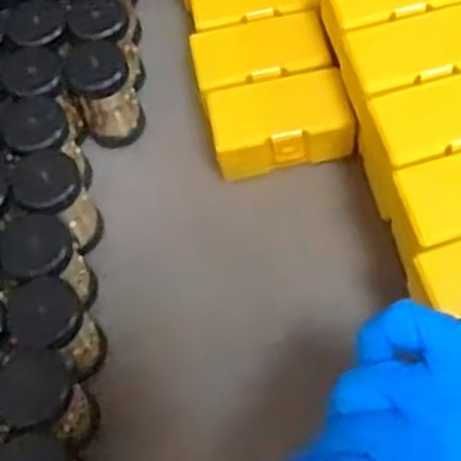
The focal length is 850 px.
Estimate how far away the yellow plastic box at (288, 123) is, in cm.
50.5
